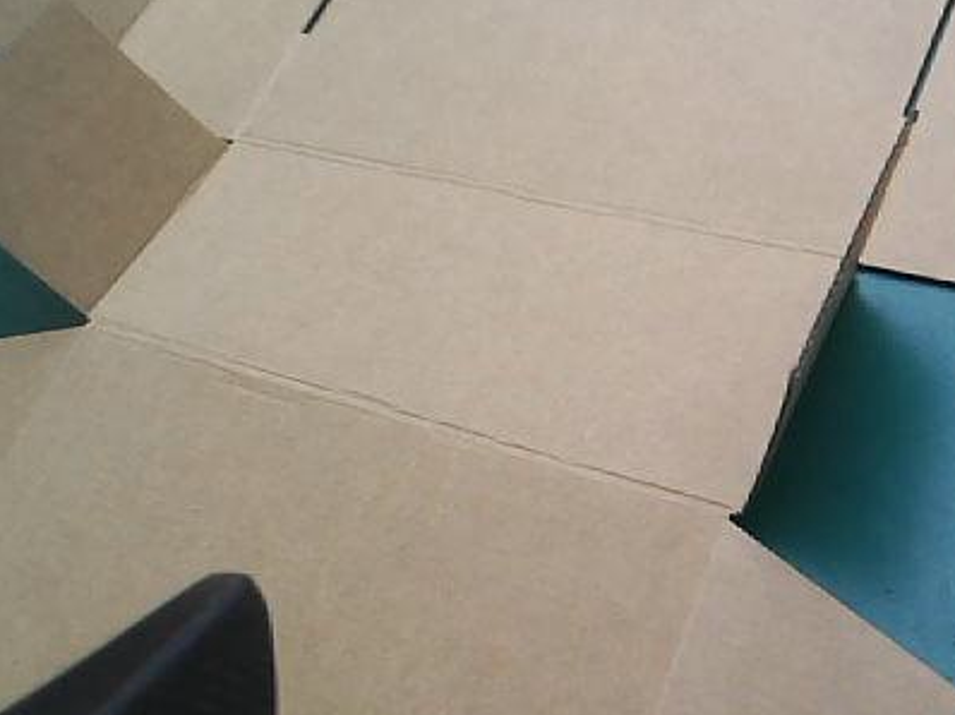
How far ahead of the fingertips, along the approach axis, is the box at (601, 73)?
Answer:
14.6 inches more.
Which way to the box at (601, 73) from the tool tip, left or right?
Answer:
Pretty sure it's left.
